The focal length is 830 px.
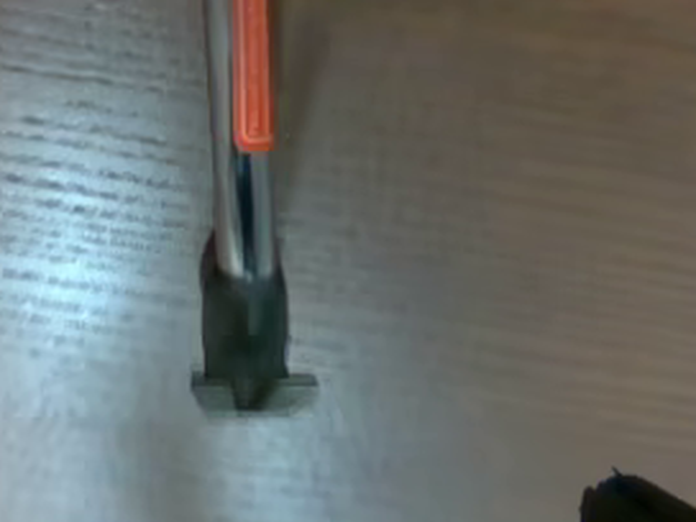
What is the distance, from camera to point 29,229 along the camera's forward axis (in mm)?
156

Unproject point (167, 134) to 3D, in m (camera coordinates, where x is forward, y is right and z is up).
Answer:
(0.153, -0.034, 0.024)

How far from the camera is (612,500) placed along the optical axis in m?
0.101

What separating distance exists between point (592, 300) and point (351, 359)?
0.052 m

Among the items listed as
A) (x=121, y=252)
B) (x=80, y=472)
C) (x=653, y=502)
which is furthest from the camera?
(x=80, y=472)

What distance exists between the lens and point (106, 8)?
140 mm

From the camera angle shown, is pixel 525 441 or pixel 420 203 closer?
pixel 420 203

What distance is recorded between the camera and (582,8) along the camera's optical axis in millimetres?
160

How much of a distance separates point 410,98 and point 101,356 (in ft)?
0.272

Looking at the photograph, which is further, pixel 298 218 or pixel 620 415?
pixel 620 415

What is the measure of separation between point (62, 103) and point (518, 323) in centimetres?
10.7

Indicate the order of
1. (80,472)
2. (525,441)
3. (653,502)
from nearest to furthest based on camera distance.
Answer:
(653,502), (80,472), (525,441)

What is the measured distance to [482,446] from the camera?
0.674 feet

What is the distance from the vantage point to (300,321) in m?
0.179

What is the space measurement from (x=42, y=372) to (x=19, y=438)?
0.064 ft

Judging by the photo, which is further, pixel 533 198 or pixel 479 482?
pixel 479 482

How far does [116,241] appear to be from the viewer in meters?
0.161

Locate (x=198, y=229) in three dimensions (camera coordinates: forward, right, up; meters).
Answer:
(0.164, -0.030, 0.006)

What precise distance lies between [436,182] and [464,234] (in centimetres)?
1.3

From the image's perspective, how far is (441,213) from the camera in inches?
6.84

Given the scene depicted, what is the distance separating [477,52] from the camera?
159mm

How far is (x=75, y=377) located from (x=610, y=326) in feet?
0.382

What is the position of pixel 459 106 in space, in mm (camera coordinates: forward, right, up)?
(164, 20, 29)
